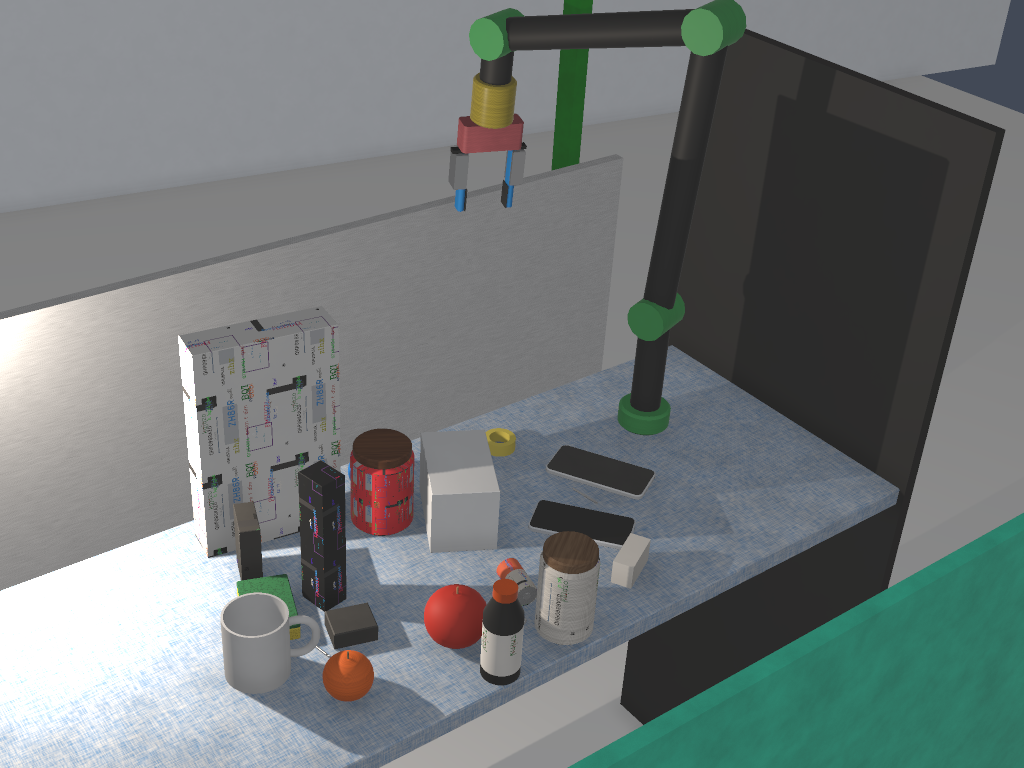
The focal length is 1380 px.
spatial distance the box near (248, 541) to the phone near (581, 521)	0.48 m
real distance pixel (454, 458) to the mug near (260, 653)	0.42 m
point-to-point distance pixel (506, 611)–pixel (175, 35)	3.55 m
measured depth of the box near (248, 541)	1.76 m
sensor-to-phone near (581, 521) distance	1.95 m
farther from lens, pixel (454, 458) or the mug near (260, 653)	pixel (454, 458)
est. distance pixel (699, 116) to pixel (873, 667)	0.80 m
